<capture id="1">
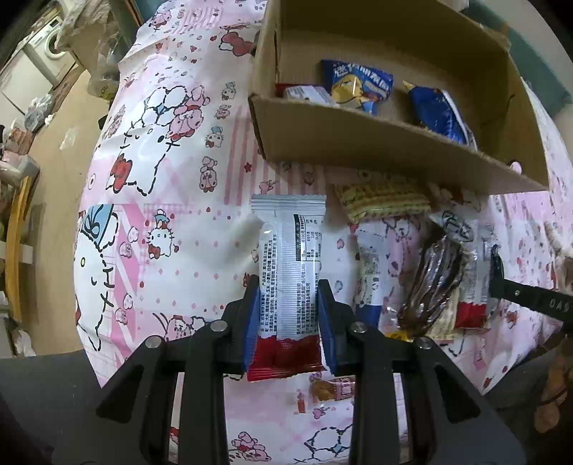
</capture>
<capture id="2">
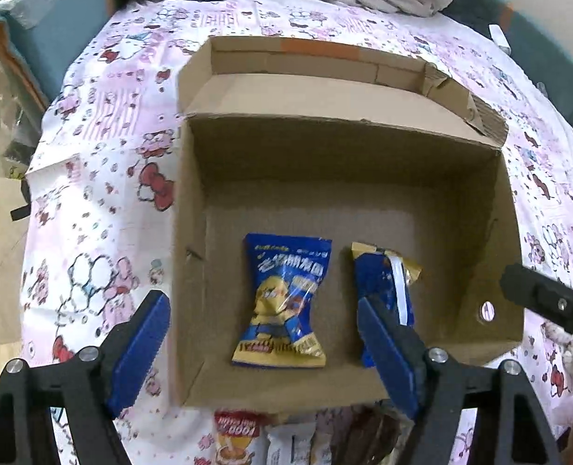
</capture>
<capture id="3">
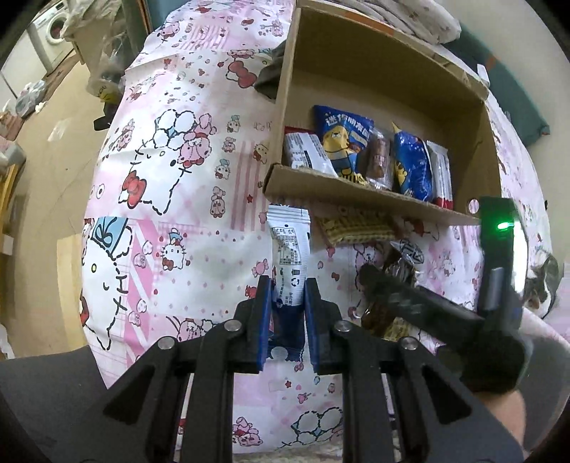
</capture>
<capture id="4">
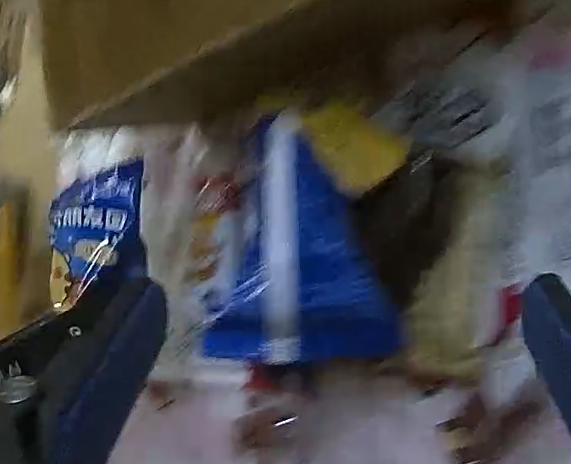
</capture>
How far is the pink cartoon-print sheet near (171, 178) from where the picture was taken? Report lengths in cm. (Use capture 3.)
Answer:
19.5
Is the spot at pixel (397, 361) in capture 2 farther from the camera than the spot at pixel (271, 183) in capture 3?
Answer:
no
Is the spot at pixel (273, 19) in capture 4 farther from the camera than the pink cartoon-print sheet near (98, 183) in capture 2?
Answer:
no
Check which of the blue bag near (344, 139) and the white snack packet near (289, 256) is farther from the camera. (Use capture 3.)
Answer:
blue bag
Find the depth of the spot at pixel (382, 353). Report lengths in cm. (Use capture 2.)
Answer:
9.0
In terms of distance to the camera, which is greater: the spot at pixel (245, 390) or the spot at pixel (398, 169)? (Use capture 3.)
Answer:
spot at pixel (398, 169)
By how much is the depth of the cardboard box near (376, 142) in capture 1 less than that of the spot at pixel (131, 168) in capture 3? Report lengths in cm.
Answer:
8.2
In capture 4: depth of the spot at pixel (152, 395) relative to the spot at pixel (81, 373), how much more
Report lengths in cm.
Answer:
23.7
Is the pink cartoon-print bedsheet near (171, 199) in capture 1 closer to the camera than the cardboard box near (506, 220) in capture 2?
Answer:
yes
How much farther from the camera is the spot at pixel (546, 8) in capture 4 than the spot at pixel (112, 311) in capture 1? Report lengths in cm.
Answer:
5.1
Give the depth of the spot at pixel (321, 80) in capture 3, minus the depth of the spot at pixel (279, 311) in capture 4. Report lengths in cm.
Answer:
5.0
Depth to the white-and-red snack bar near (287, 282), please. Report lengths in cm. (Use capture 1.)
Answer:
10.8
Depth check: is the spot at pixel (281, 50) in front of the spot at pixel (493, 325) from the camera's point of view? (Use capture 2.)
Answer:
no
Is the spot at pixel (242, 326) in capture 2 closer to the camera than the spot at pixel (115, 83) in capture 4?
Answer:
yes
